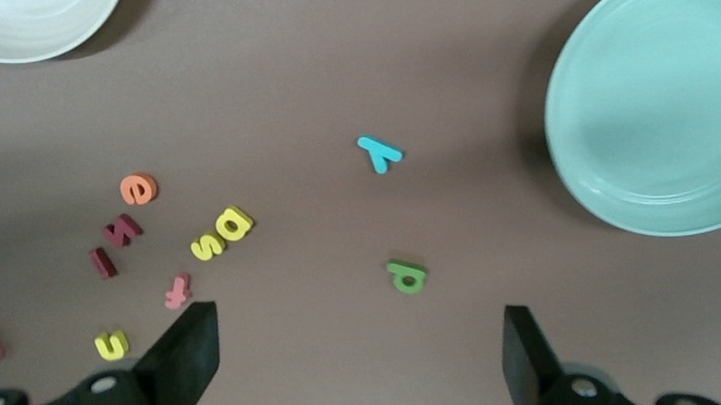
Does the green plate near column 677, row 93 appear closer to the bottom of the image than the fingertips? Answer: No.
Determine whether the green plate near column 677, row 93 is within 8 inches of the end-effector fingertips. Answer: No.
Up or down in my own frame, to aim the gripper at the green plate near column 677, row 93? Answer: Up.
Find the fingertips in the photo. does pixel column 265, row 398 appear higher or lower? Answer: Lower.
